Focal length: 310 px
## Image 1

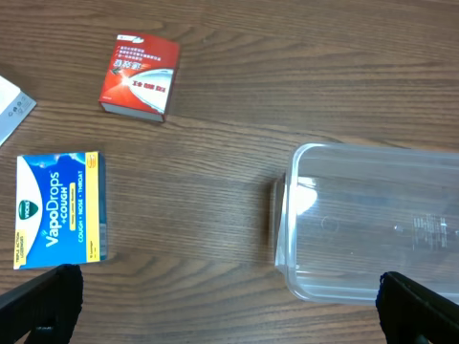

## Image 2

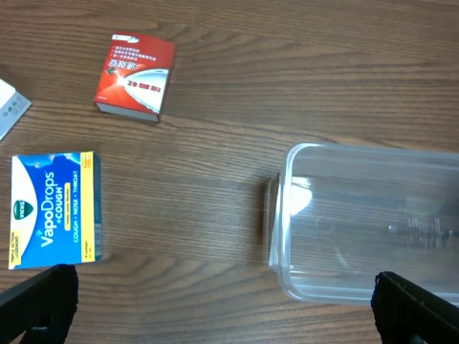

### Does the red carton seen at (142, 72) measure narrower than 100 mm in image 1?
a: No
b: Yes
b

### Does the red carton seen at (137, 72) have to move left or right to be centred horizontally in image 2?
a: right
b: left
a

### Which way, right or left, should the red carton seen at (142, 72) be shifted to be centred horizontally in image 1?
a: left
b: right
b

